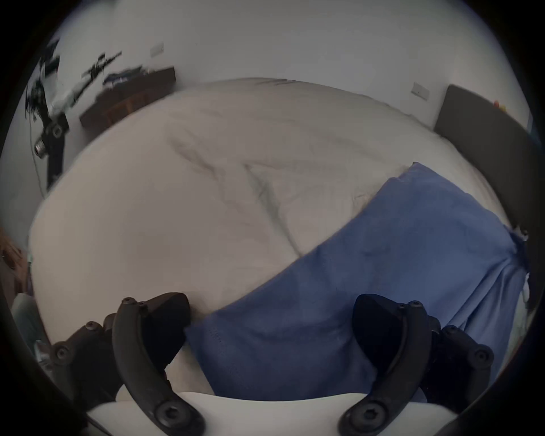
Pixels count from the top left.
closest between point [294, 199] and point [187, 272] = Point [187, 272].
point [144, 200] camera depth = 12 centimeters.
true distance point [144, 200] to point [405, 205] = 24 centimeters.
3D distance between point [172, 269] and point [230, 183] = 8 centimeters.
estimated depth of point [405, 205] = 12 centimeters.
point [172, 269] distance to camera = 9 centimeters.
